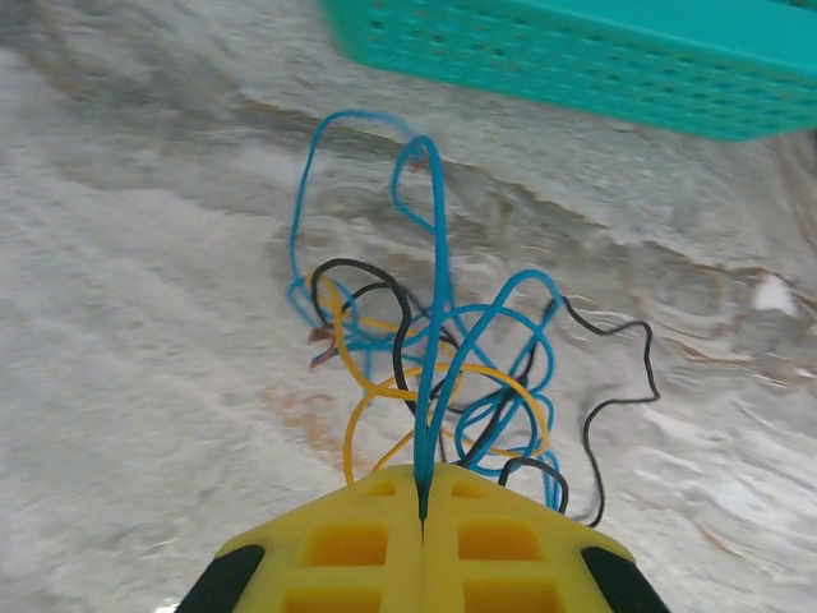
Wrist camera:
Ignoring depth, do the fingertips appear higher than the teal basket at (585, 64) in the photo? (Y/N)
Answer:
N.
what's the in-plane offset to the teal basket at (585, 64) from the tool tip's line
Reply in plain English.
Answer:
The move is 0.054 m to the right and 0.073 m up.
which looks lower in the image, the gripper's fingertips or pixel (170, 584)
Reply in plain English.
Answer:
In the image, pixel (170, 584) appears lower than the gripper's fingertips.
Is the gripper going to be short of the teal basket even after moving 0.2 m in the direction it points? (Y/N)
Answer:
N
